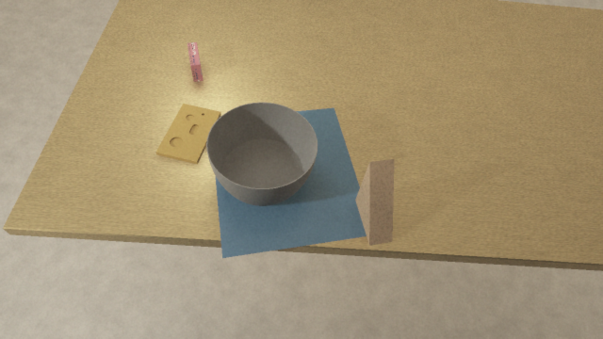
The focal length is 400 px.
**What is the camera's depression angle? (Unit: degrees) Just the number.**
55

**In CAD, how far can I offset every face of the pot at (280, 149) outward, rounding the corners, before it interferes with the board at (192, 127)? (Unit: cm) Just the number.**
4

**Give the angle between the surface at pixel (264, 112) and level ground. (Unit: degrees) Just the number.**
84

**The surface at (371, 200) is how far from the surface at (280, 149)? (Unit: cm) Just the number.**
23

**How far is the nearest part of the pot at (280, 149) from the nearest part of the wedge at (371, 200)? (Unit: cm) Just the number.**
9

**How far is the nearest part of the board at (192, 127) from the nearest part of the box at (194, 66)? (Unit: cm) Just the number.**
8

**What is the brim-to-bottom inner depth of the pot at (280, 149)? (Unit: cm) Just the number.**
9

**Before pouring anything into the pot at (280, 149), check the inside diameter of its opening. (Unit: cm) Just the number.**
20

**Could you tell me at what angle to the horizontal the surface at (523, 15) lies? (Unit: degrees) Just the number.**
0

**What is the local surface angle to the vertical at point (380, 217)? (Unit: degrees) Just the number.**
37

